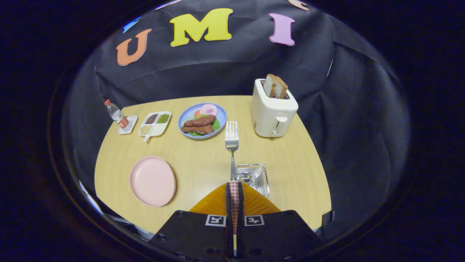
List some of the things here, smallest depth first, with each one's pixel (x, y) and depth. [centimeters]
1. pink plate: [152, 182], 28.8 cm
2. metal tray: [254, 175], 31.5 cm
3. bread slice: [281, 88], 31.9 cm
4. bread slice: [270, 83], 33.9 cm
5. white toaster: [271, 117], 34.3 cm
6. brown meat piece: [205, 130], 41.2 cm
7. white divided dish: [156, 129], 43.2 cm
8. brown meat piece: [202, 121], 43.3 cm
9. blue plate: [221, 115], 49.0 cm

